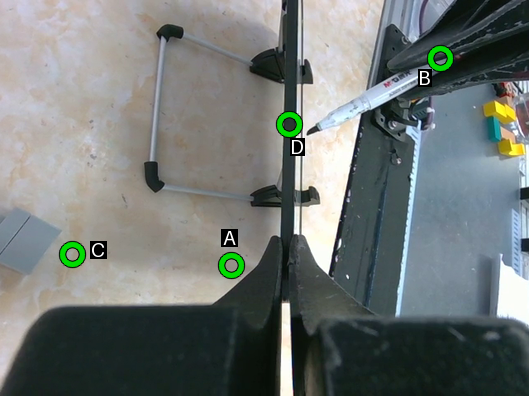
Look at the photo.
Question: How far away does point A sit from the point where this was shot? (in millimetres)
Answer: 333 mm

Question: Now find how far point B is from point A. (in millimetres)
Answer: 241 mm

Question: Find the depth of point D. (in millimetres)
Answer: 162 mm

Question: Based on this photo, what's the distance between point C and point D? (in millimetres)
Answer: 194 mm

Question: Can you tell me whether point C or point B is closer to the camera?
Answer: point B

